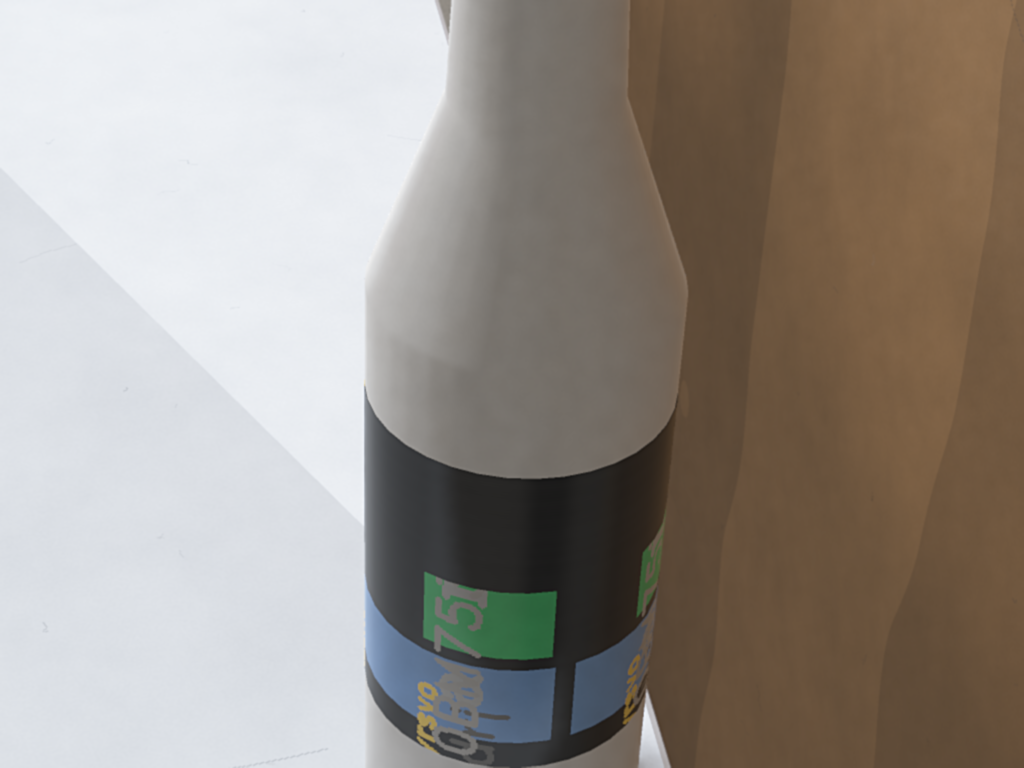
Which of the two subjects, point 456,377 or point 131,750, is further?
point 131,750

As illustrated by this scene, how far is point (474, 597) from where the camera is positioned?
41.6cm

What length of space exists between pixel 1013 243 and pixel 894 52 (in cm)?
11.2

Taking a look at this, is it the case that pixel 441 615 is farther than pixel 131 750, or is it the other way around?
pixel 131 750

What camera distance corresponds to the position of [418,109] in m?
0.735

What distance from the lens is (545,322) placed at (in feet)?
1.252

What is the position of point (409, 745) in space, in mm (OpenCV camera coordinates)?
(-21, 74, 450)

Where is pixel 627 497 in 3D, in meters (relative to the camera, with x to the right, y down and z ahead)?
(0.022, 0.021, 0.411)

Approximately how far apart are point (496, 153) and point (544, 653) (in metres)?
0.105

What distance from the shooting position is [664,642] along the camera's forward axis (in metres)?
1.111

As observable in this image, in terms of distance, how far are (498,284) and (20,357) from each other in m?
0.270

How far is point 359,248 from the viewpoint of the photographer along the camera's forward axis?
0.666 meters

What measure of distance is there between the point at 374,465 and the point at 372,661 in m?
0.053

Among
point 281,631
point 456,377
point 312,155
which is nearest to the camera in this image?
point 456,377

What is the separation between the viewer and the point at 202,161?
0.703 metres

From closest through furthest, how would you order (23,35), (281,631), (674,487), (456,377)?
(456,377) → (281,631) → (23,35) → (674,487)

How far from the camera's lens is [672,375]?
0.406 metres

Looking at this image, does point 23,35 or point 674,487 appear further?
point 674,487

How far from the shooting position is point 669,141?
1026 mm

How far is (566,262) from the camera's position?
379 millimetres

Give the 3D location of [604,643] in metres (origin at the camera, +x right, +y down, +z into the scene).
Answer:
(0.018, 0.051, 0.431)
